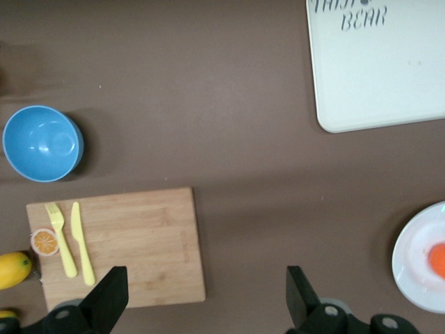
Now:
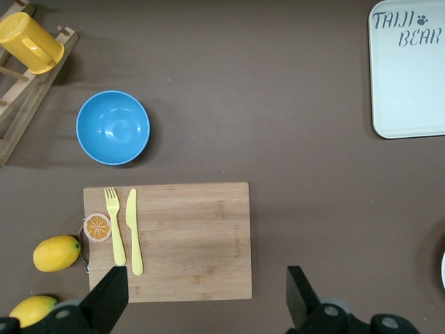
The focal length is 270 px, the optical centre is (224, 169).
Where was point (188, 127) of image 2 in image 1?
[125, 135]
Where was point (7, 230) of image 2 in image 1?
out of view
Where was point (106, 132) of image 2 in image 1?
[39, 148]
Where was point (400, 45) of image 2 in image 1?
[343, 29]
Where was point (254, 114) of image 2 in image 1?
[192, 116]
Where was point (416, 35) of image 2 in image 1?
[360, 16]
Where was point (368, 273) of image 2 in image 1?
[321, 268]
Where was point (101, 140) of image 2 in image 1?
[35, 156]
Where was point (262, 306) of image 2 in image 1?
[217, 306]
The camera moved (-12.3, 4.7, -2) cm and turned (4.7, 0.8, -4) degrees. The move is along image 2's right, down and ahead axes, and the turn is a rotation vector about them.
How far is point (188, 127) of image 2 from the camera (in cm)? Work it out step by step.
In image 1: (125, 135)
Lens distortion: small
Without the rotation = (125, 135) rotated by (-4.7, -0.8, 4) degrees = (123, 150)
Disparity in x = 123 - 188 = -65 px
Pixels from centre = 123 - 224 = -101 px
Depth = (focal length * move right - pixels from centre * move ahead) / disparity = (270 * (-12.3) - (-101) * (-2)) / (-65) = (-3321 - 202) / (-65) = -3523 / (-65) = 54.2 cm
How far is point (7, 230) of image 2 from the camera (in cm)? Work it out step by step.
In image 1: out of view, so can't triangulate
Depth ~ 55.0 cm
